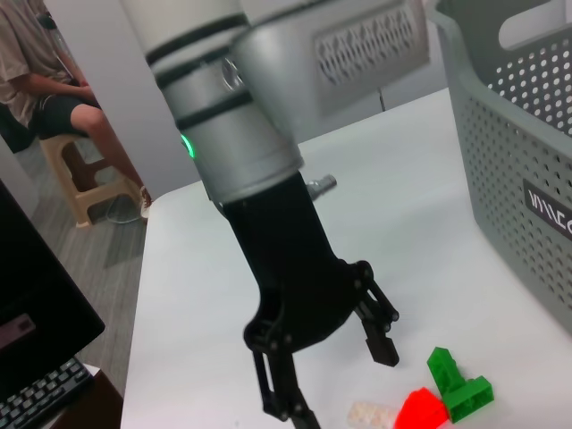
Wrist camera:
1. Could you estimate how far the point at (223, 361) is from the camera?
Roughly 44.5 centimeters
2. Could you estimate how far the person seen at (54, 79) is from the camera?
Roughly 216.0 centimeters
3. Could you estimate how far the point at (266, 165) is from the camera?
Roughly 28.3 centimeters
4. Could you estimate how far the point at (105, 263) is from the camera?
Roughly 204.0 centimeters
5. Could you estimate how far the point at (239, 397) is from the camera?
Roughly 41.0 centimeters
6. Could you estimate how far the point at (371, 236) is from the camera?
Roughly 51.8 centimeters
